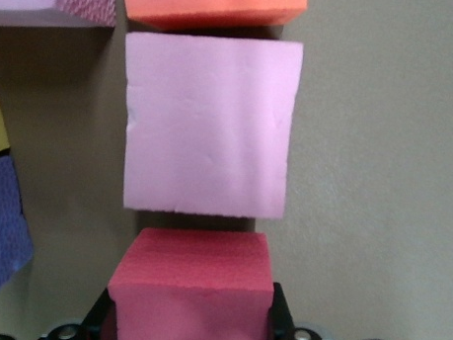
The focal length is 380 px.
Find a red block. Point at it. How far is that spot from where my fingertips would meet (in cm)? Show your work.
Where the fingertips would meet: at (195, 313), depth ≈ 16.4 cm
Red block: at (188, 307), depth ≈ 13.5 cm
Ahead = object depth - fingertip depth = 13.5 - 16.4 = -2.9 cm
Right of the fingertips ≈ 0.0 cm
Down from the fingertips ≈ -1.3 cm
Distance = √(ahead² + right² + down²) = √((-2.9)² + 0.0² + (-1.3)²) = 3.2 cm
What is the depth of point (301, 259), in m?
0.206
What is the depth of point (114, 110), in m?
0.191
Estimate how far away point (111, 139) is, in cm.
19.5
